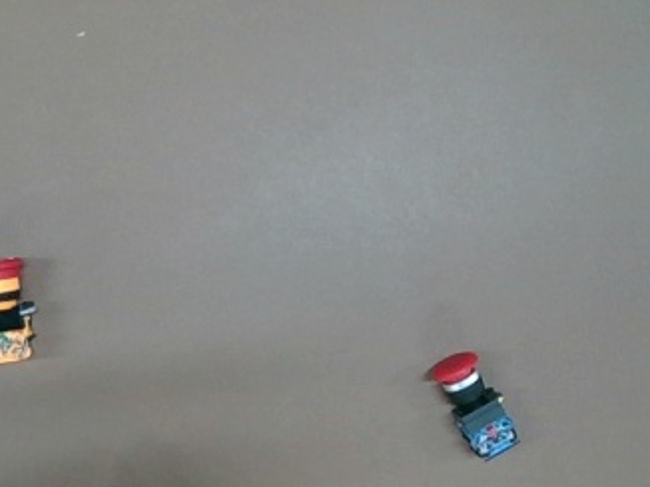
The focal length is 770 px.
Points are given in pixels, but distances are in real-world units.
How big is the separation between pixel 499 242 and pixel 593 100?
13.3cm

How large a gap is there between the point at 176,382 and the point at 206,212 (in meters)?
0.13

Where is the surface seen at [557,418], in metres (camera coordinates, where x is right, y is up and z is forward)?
(0.185, -0.140, 0.620)

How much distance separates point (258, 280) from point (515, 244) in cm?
20.4

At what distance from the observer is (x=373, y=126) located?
61.0 centimetres

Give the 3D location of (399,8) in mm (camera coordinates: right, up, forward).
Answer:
(56, 180, 613)

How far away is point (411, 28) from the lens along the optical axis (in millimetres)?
614

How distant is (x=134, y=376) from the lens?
23.24 inches

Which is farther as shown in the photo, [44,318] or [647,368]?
[647,368]

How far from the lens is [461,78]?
0.62m

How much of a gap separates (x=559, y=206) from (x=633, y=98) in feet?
0.34

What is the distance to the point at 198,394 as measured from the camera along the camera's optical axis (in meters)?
0.59

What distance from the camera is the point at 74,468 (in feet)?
1.92

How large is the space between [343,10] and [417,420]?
0.32 m

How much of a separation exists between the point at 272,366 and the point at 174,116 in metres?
0.21

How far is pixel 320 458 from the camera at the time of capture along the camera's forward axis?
1.978ft

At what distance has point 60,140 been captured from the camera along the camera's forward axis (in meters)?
0.59

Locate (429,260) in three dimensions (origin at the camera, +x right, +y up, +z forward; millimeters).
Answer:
(81, -14, 612)

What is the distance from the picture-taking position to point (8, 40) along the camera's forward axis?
0.58 metres

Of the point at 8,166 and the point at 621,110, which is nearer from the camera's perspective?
the point at 8,166
